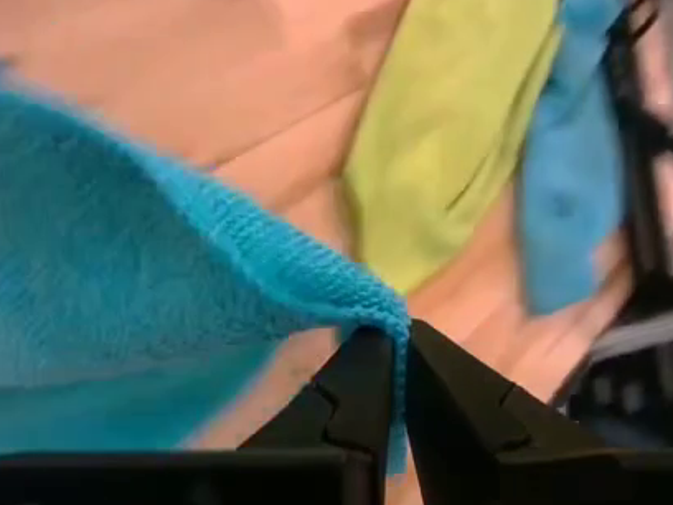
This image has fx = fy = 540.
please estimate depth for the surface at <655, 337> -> 0.572 metres
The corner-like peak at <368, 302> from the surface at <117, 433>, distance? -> 0.206 metres
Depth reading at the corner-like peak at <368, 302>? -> 0.104 metres
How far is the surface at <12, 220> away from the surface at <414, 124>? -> 0.259 metres
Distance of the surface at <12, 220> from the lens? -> 0.209 metres
